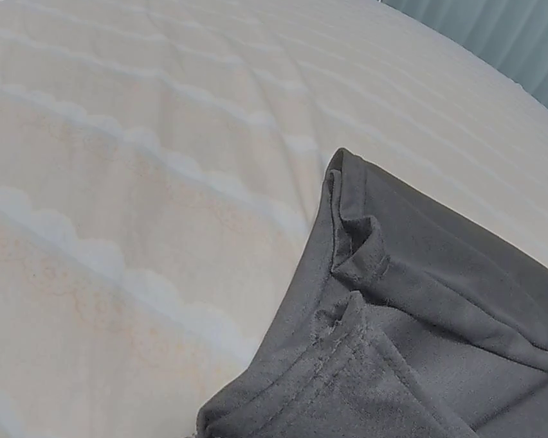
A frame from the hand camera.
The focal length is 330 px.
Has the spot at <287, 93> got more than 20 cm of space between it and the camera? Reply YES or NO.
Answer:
YES
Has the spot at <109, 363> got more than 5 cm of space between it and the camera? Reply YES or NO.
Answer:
YES
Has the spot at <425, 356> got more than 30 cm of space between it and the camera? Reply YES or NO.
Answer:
NO
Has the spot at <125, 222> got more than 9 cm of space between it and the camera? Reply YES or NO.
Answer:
YES
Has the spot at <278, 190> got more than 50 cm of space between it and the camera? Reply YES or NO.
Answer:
NO
